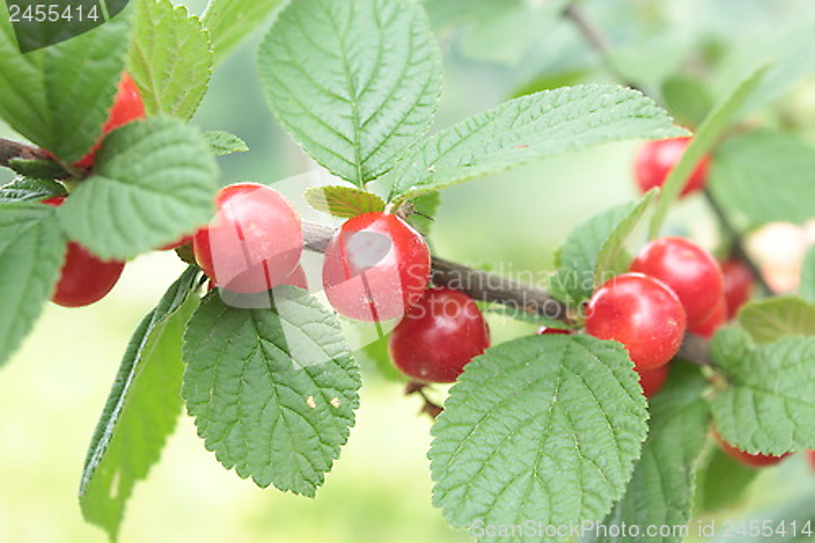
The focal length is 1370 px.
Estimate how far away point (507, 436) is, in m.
0.162
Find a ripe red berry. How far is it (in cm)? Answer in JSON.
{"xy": [250, 240], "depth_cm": 15.2}
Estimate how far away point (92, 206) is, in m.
0.140
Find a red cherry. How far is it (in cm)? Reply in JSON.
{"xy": [375, 268], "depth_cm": 15.7}
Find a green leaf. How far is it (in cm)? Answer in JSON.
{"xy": [528, 134], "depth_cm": 15.6}
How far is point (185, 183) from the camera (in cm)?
13.6
